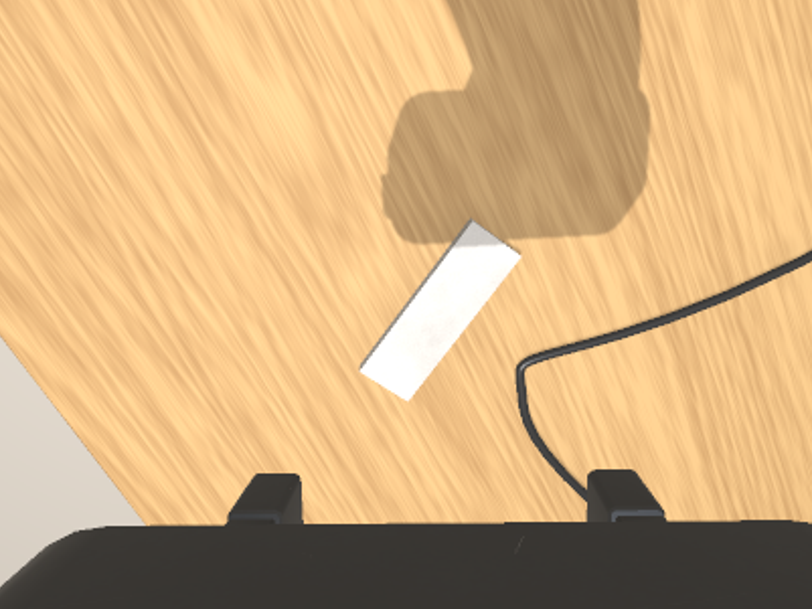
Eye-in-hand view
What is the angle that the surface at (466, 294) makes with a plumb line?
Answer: ~90 deg
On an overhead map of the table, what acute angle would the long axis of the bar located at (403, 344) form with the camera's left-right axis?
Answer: ~54 deg
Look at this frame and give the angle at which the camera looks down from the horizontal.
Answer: ~71 deg
